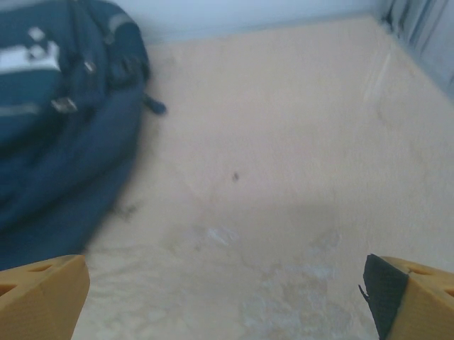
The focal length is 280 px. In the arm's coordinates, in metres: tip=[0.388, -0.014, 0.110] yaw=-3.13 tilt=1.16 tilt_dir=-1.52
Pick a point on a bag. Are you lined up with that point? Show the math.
Bag: at (57, 120)
Going straight down, the gripper lands at: (240, 326)
Gap right in the image ≈ -0.137 m
Gap up in the image ≈ 0.132 m
Image right, in the arm's axes = (cos(yaw), sin(yaw)) = (cos(-3.13), sin(-3.13)) = (-1.000, -0.012)
Image up, in the arm's axes = (-sin(yaw), cos(yaw)) = (0.012, -1.000)
Move = gap right × image right + gap up × image up = -0.137 × (-1.000, -0.012) + 0.132 × (0.012, -1.000) = (0.139, -0.130) m
Target = tip + move = (0.388, -0.014) + (0.139, -0.130) = (0.527, -0.144) m
Length of the move = √(0.139² + (-0.130)²) = 0.190 m
Lined up (within 0.02 m)? 0.190 ≥ 0.02, so no
